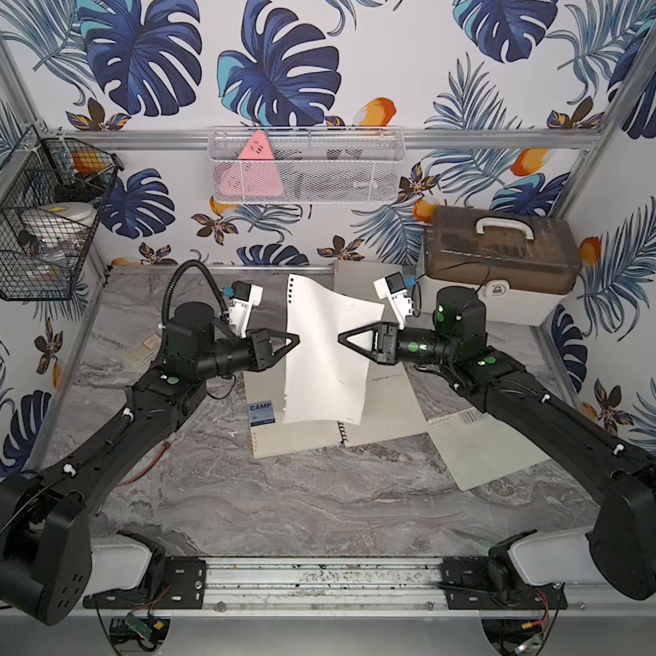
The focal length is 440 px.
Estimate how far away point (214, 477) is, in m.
0.882
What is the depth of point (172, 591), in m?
0.749
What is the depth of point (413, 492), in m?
0.863
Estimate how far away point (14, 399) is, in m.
0.896
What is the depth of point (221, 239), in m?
1.210
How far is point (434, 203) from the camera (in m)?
1.107
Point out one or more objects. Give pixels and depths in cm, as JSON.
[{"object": "black wire basket", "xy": [31, 234], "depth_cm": 83.6}, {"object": "pink triangle ruler", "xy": [242, 178], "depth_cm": 89.2}]
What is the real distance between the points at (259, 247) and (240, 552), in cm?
75.5
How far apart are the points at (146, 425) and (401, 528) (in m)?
0.537
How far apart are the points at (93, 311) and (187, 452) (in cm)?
53.0
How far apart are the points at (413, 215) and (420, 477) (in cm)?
63.9
